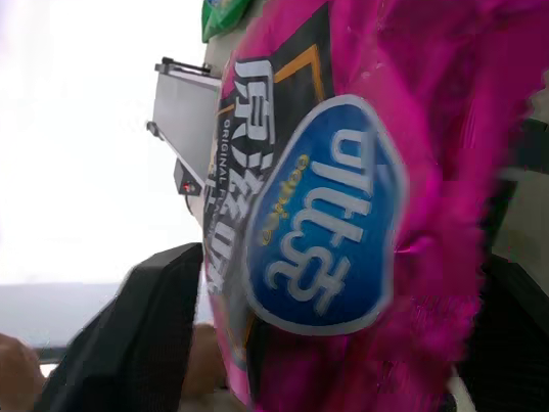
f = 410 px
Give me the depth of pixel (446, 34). about 0.062 m
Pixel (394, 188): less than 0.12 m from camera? yes
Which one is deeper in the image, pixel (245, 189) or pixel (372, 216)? pixel (245, 189)
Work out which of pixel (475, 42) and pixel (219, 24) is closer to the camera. pixel (475, 42)
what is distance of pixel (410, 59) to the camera about 0.063 m
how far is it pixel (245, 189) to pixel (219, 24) about 0.498 m
